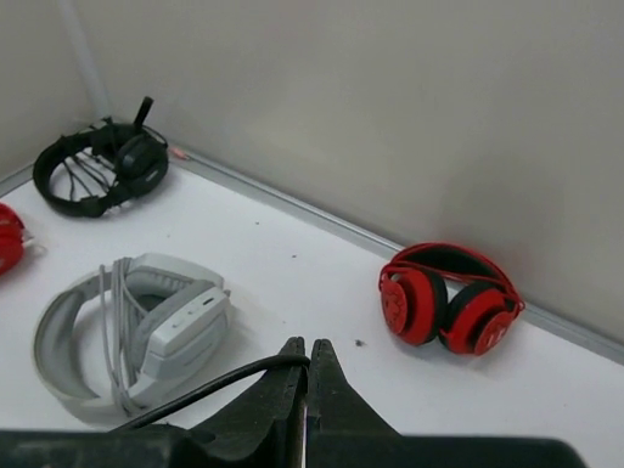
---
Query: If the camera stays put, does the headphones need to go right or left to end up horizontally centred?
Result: left
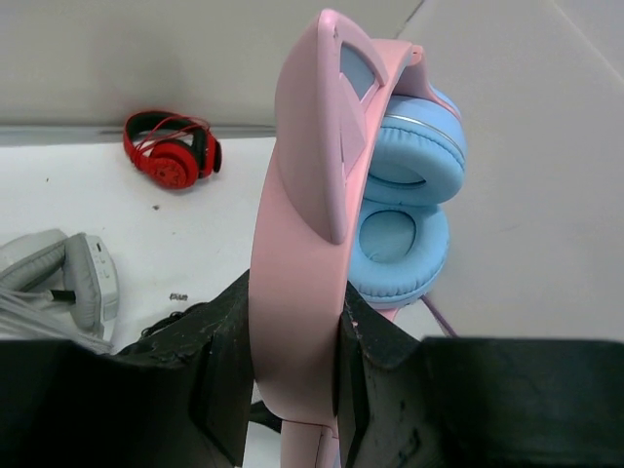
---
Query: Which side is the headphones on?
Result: left
